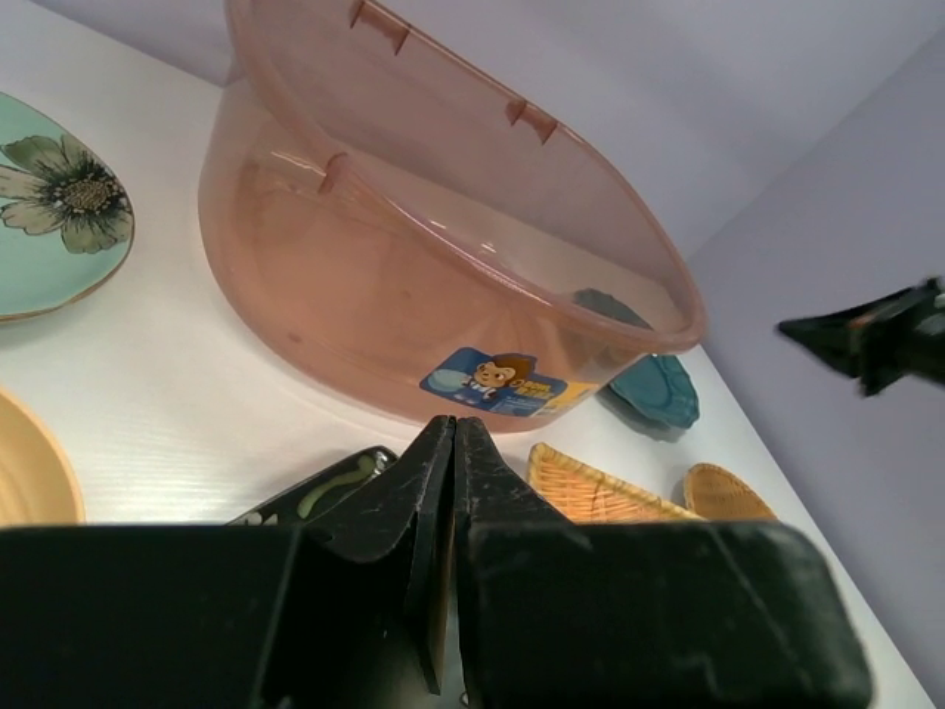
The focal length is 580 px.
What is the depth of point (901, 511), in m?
0.693
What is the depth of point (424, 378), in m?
0.371
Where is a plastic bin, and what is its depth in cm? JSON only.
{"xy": [408, 225], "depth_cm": 28.3}
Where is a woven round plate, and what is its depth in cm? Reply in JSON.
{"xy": [716, 495], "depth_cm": 60.0}
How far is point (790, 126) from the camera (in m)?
0.810
